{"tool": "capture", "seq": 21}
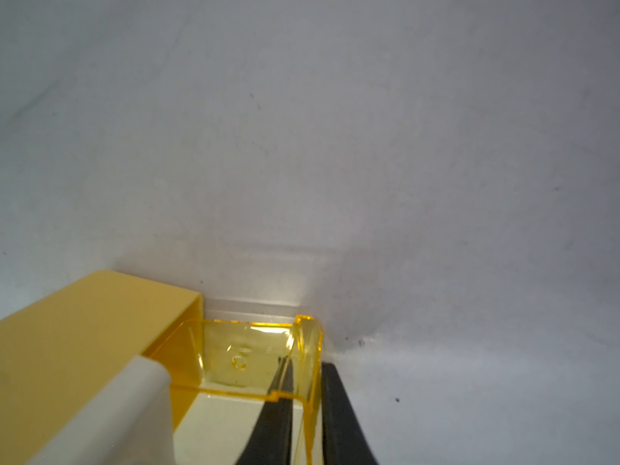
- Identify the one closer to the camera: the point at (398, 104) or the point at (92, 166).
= point at (398, 104)
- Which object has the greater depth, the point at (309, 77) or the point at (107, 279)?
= point at (107, 279)
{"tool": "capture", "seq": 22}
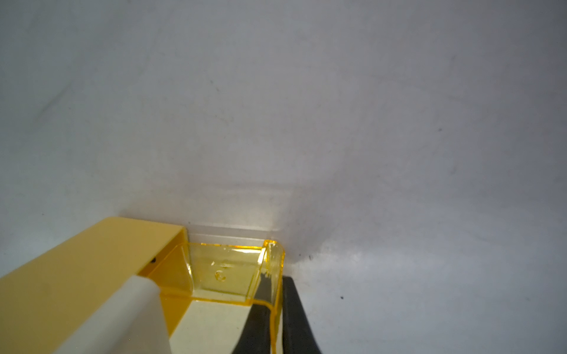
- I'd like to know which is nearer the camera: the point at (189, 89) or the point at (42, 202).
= point at (189, 89)
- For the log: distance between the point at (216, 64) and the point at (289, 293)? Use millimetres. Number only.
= 92
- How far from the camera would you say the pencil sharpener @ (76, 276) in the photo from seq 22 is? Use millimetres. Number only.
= 77
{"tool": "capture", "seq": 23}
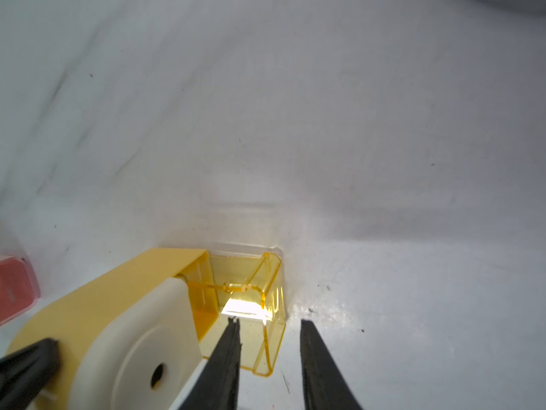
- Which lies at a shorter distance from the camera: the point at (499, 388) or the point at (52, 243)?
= point at (499, 388)
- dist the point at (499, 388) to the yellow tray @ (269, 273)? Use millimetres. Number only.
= 121
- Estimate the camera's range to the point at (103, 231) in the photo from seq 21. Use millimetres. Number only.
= 102
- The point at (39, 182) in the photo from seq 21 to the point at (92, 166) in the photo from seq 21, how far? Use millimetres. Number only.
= 27
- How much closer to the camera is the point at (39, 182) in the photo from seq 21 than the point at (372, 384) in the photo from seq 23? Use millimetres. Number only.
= 31
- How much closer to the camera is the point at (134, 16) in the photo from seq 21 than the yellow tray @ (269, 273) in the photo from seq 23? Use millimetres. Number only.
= 58
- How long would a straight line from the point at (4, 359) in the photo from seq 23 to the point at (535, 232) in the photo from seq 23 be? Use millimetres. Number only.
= 209
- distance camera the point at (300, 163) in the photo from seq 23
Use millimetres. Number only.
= 117
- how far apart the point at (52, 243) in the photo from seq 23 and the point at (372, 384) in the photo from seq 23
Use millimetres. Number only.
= 272
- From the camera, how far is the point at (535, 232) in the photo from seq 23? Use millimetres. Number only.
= 93
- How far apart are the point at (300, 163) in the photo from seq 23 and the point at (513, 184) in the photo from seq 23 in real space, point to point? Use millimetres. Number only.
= 85
